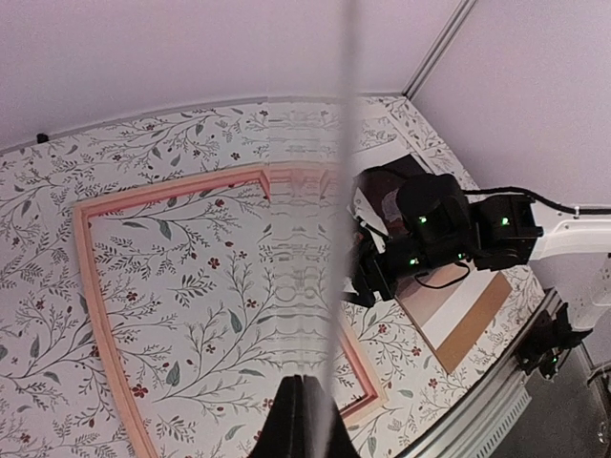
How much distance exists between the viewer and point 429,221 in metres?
0.332

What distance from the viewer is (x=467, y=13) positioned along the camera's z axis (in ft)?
2.266

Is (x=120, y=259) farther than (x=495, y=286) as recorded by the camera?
No

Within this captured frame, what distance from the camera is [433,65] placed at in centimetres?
84.8

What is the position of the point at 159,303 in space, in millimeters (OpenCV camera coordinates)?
(-191, 106, 399)

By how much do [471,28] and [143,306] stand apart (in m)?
0.994

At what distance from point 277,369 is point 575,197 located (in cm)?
77.4

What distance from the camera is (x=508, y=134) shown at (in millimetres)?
720

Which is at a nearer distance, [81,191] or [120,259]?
[120,259]

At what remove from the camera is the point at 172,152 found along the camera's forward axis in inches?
20.94

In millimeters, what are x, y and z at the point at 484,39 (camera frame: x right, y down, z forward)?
(492, -500, 689)

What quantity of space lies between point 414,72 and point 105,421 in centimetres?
108.4

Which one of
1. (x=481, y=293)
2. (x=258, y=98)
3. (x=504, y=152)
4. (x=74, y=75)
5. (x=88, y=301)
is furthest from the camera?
(x=504, y=152)

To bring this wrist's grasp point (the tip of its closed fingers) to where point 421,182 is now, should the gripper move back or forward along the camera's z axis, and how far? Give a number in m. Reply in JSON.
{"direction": "forward", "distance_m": 0.250}

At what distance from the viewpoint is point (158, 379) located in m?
0.348

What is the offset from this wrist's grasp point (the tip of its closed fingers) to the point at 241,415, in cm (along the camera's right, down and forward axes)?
(-7.8, 18.9, 26.4)

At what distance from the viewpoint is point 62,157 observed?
1.481ft

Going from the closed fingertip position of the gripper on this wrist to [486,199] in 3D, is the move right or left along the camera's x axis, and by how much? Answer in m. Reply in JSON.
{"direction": "right", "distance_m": 0.224}

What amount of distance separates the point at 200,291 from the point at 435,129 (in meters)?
0.828

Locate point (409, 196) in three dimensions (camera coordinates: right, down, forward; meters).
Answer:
(0.117, -0.031, 0.344)

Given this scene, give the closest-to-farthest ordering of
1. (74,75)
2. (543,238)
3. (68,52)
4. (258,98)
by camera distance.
(543,238) → (68,52) → (74,75) → (258,98)

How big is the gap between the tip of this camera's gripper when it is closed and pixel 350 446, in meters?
0.038

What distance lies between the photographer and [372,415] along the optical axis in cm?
40.6

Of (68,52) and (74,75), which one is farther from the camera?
(74,75)

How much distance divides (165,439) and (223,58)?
62.8 cm

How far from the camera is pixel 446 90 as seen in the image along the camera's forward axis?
84.4cm

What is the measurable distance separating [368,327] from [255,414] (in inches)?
8.46
